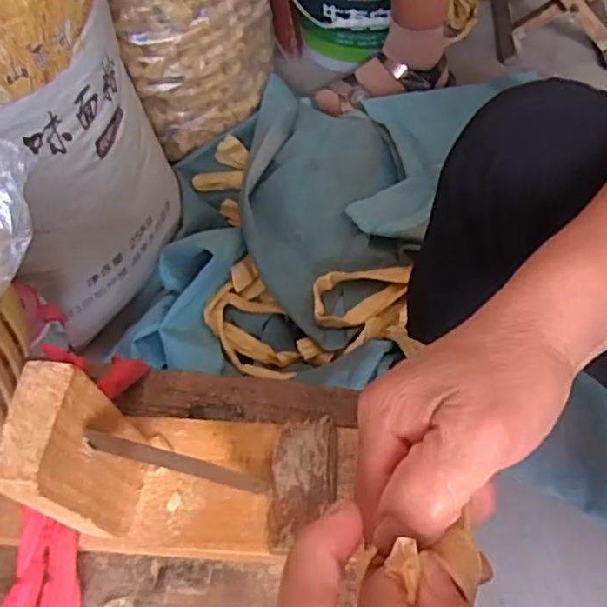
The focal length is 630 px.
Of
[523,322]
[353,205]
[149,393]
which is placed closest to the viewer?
[523,322]

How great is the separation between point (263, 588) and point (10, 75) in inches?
15.87

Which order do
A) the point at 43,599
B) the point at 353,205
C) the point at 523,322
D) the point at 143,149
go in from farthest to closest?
1. the point at 353,205
2. the point at 143,149
3. the point at 43,599
4. the point at 523,322

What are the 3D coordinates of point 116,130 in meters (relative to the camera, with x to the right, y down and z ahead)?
(-0.187, -0.175, 0.617)

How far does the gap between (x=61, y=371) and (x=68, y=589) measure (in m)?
0.130

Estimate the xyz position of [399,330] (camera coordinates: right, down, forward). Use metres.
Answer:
(0.082, 0.021, 0.536)

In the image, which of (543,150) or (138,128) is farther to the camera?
(138,128)

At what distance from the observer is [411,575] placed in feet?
0.642

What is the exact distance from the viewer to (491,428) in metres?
0.214

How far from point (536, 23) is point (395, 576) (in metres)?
1.067

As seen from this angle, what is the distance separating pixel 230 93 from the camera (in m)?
0.843

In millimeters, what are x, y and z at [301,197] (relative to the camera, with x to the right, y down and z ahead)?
(-2, -132, 766)

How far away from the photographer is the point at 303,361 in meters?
0.694

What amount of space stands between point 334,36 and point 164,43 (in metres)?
0.339

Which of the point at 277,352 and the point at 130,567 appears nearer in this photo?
the point at 130,567

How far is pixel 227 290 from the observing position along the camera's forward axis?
0.756m

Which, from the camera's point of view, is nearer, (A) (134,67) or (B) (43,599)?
(B) (43,599)

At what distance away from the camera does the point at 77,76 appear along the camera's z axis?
0.531 meters

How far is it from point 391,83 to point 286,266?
381 millimetres

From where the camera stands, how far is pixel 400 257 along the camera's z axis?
0.718 m

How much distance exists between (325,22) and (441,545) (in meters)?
0.895

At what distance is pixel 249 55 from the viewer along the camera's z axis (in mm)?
839

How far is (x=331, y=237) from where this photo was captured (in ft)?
2.427
